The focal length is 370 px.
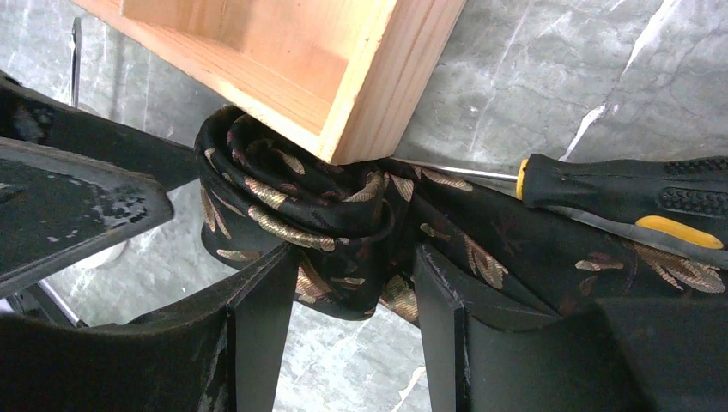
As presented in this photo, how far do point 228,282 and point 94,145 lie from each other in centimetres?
10.7

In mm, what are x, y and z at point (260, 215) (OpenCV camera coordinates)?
(-37, 4, 125)

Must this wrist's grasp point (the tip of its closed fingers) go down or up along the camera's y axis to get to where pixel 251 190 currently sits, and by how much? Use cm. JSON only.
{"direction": "up", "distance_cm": 2.3}

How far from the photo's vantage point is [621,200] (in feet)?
0.35

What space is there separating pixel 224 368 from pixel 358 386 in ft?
0.43

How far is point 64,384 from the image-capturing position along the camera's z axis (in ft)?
0.13

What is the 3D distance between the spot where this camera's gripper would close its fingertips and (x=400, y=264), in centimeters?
2.0

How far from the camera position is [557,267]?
0.13 metres

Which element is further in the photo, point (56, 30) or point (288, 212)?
point (56, 30)

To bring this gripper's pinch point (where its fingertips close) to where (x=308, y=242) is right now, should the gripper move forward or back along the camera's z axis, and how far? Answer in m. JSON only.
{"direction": "back", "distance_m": 0.027}

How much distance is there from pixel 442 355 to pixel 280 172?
8.5cm

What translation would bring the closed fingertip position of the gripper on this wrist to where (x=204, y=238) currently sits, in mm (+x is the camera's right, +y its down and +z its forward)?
(-65, -4, 9)

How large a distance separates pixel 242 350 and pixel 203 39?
149mm

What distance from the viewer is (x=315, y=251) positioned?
0.13 m

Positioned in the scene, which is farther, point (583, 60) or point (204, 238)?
point (204, 238)

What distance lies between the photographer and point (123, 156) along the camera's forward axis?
0.524ft

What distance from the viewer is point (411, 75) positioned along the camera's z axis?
129 millimetres

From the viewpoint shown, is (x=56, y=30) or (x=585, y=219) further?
(x=56, y=30)

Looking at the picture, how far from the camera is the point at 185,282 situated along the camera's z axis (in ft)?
0.79

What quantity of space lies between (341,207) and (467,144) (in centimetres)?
5.6

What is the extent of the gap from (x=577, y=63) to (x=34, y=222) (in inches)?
6.65

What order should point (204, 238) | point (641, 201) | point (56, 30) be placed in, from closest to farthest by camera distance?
point (641, 201) → point (204, 238) → point (56, 30)

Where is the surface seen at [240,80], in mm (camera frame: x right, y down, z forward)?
(-48, -46, 138)

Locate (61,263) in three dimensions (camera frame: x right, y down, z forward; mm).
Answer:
(-88, 17, 105)

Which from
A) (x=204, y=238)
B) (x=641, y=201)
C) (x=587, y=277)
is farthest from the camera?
(x=204, y=238)

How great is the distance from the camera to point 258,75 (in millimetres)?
155

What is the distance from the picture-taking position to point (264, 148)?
0.14 meters
